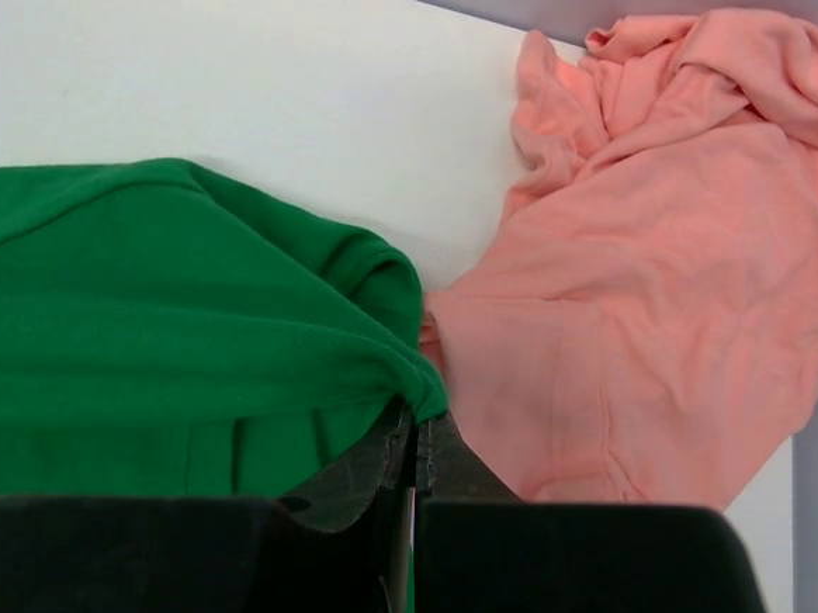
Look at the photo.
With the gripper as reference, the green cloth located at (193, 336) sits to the left.
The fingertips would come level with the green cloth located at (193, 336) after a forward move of 3.8 cm.
